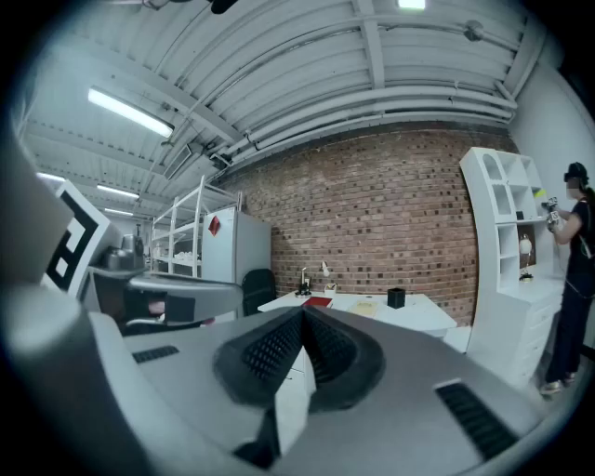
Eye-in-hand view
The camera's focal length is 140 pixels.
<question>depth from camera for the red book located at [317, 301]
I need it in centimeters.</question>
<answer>91.1 cm.</answer>
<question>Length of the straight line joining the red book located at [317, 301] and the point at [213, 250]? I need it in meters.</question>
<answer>0.998 m.</answer>
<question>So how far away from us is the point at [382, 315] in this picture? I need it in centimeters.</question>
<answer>69.1 cm.</answer>
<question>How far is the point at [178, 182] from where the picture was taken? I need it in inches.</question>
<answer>90.2 in.</answer>
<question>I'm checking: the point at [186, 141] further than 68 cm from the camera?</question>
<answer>Yes.</answer>
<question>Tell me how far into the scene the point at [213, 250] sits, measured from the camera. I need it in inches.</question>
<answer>45.4 in.</answer>
